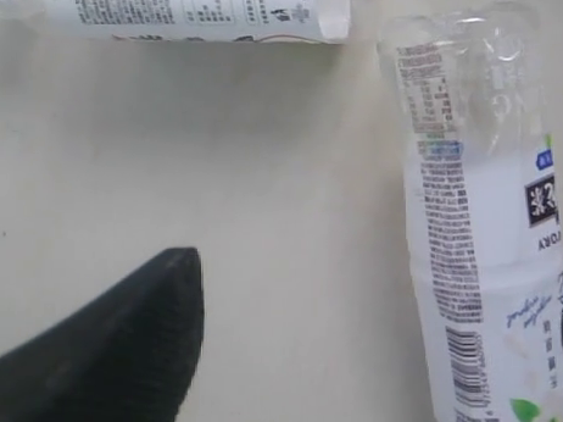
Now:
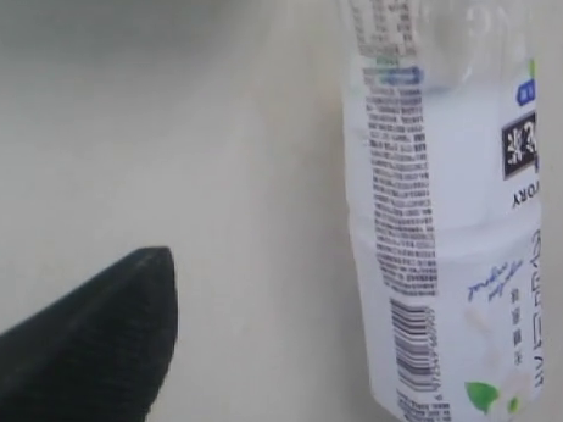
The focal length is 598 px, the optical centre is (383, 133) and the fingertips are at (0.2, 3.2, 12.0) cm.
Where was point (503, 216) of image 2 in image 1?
[532, 257]
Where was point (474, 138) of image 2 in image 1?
[504, 193]
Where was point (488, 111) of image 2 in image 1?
[513, 172]
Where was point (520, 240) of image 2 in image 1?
[548, 279]
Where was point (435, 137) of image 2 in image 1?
[473, 193]
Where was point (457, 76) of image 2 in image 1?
[488, 145]
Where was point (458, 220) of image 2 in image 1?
[496, 258]
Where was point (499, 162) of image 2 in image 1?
[524, 213]
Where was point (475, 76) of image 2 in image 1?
[501, 145]
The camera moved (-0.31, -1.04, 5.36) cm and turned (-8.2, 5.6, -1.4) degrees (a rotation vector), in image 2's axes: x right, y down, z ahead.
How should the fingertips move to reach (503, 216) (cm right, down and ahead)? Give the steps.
Match in image 1: (532, 257)
Lens distortion: small
With the camera's turn undone = (532, 257) rotated by (8.2, -5.6, 1.4) degrees = (467, 171)
Disparity in y = 171 - 216 = -45 px
Pixels from centre = 171 - 133 = 38 px
Depth = (focal length * move down - pixels from centre * move ahead) / disparity = (598 * (-1.04) - 38 * 5.36) / (-45) = (-621.92 - 203.68) / (-45) = -825.6 / (-45) = 18.3 cm
Right of the camera = (x - centre x) * depth / focal length = (503 - 383) * 18.3 / 598 = 3.7 cm
Down from the camera = (y - centre y) * depth / focal length = (216 - 133) * 18.3 / 598 = 2.5 cm
From the fingertips = (right, down, depth) - fingertips = (3.7, 2.5, 18.3) - (0.2, 3.2, 12.0) = (3.5, -0.7, 6.3) cm
Between the fingers? no
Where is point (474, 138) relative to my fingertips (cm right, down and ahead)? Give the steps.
Match in image 1: (504, 193)
Lens distortion: small
With the camera's turn undone = (504, 193) rotated by (8.2, -5.6, 1.4) degrees = (443, 109)
Disparity in x = 443 - 474 = -31 px
Pixels from centre = 443 - 383 = 60 px
Depth = (focal length * move right - pixels from centre * move ahead) / disparity = (598 * (-0.31) - 60 * 5.36) / (-31) = (-185.38 - 321.6) / (-31) = -506.98 / (-31) = 16.4 cm
Right of the camera = (x - centre x) * depth / focal length = (474 - 383) * 16.4 / 598 = 2.5 cm
Down from the camera = (y - centre y) * depth / focal length = (138 - 133) * 16.4 / 598 = 0.1 cm
From the fingertips = (right, down, depth) - fingertips = (2.5, 0.1, 16.4) - (0.2, 3.2, 12.0) = (2.3, -3.1, 4.4) cm
Between the fingers? no
